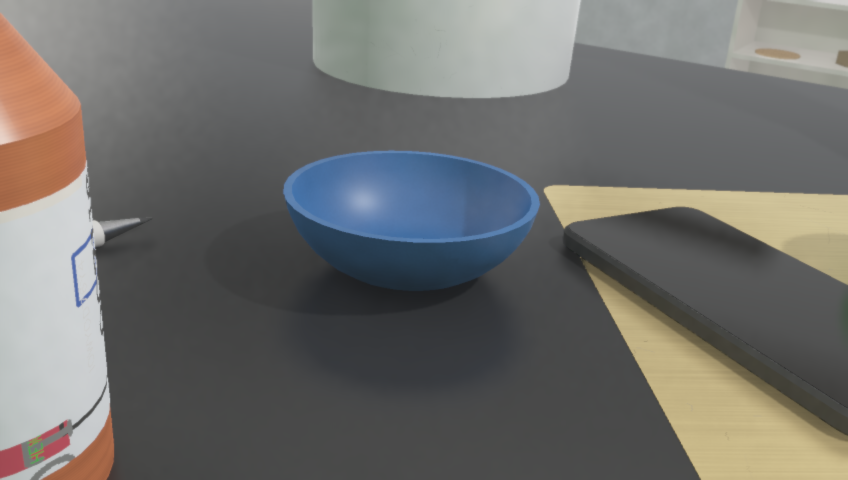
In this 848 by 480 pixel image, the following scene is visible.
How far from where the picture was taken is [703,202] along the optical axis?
0.43 m

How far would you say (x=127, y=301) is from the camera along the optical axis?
0.992 feet

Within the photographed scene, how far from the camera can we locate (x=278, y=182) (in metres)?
0.42

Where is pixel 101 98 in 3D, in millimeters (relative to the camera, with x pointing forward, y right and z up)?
(531, -195, 85)

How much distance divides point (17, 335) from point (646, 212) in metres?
0.28

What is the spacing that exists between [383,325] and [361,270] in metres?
0.02

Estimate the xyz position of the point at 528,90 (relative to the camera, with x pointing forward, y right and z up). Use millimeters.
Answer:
(603, 72, 102)

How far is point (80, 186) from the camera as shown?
0.622ft

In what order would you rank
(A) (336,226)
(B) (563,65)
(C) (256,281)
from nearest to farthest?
1. (A) (336,226)
2. (C) (256,281)
3. (B) (563,65)

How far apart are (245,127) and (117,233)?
165 mm

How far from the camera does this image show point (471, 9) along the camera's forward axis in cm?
56.1

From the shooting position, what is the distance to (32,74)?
0.583ft

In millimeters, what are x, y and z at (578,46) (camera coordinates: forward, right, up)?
(776, 136, 170)

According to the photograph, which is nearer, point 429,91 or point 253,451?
point 253,451

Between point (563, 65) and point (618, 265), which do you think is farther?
point (563, 65)

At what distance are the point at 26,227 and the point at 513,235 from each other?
0.17 meters

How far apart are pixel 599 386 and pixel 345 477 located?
89 mm

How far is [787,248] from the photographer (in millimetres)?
381

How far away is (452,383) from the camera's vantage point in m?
0.27

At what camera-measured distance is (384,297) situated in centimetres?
31.7

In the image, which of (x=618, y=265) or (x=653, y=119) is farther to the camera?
(x=653, y=119)

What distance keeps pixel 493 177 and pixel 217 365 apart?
143mm

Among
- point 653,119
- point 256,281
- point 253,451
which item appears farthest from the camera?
point 653,119
